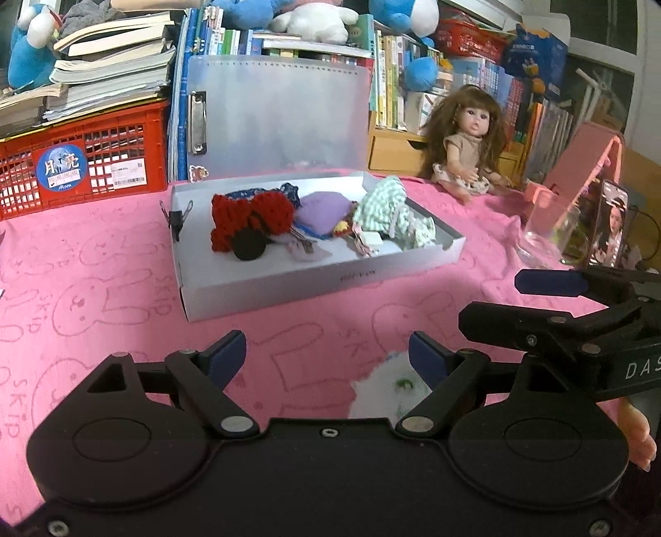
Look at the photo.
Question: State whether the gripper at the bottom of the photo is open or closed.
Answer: The gripper is open.

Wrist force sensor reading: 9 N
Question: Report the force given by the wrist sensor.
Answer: 9 N

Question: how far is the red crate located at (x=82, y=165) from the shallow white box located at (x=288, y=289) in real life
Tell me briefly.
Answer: They're about 16.2 in apart.

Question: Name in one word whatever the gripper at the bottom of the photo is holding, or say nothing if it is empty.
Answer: Nothing

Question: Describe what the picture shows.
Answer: A black robot gripper faces a pink cloth-covered surface with a shallow white box of small soft items, a long-haired doll, and books and plush toys behind.

